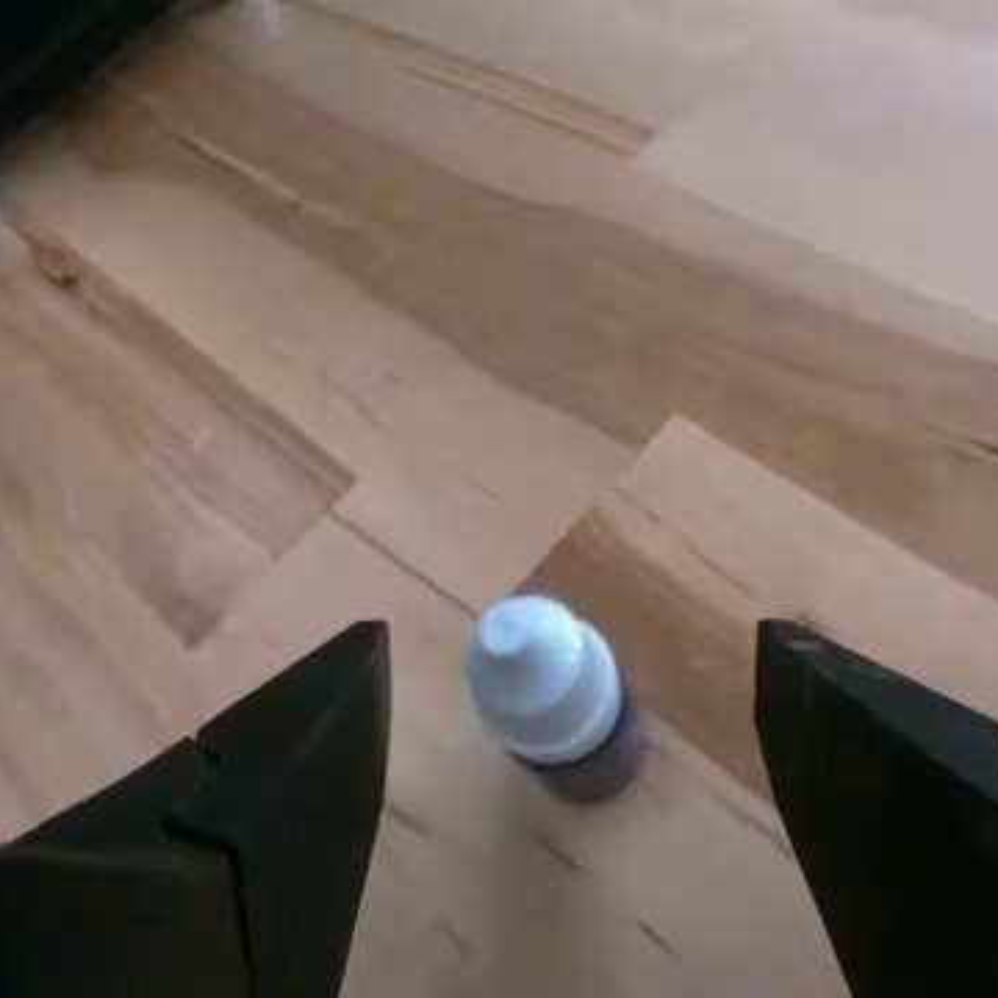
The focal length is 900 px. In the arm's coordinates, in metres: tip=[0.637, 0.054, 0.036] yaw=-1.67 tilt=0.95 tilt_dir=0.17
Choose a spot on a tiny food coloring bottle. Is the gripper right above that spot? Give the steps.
Tiny food coloring bottle: pixel (547, 691)
Where the gripper would land: (583, 652)
Gap right in the image ≈ -0.002 m
Gap up in the image ≈ -0.007 m
Image right, in the arm's axes = (cos(yaw), sin(yaw)) = (cos(-1.67), sin(-1.67)) = (-0.099, -0.995)
Image up, in the arm's axes = (-sin(yaw), cos(yaw)) = (0.995, -0.099)
Move = gap right × image right + gap up × image up = -0.002 × (-0.099, -0.995) + (-0.007) × (0.995, -0.099) = (-0.007, 0.003) m
New position = tip + move = (0.637, 0.054) + (-0.007, 0.003) = (0.630, 0.057) m
Length of the move = √((-0.007)² + 0.003²) = 0.008 m
Lined up (within 0.02 m)? 0.008 < 0.02, so yes
